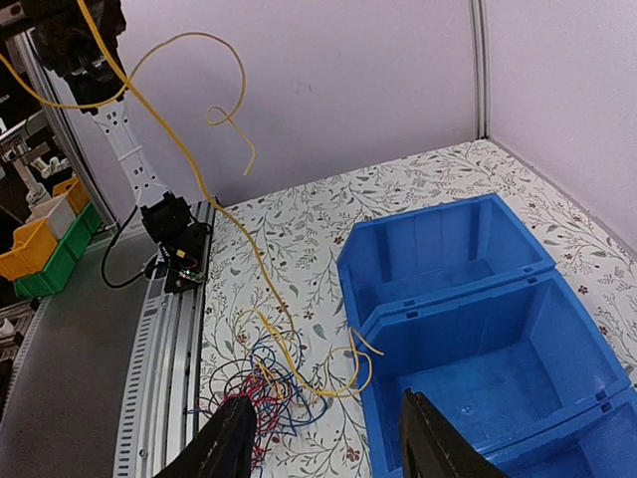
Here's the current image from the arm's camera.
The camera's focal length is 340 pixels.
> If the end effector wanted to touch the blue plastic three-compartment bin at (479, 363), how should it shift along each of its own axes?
right 190 mm, down 202 mm, forward 194 mm
